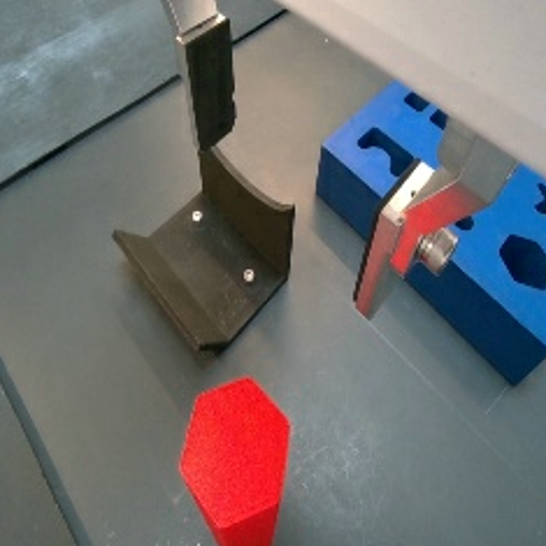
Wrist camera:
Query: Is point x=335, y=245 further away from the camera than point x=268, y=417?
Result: yes
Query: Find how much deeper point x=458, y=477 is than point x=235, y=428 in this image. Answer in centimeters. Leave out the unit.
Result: 13.8
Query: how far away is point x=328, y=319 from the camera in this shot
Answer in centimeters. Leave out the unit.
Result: 32.5
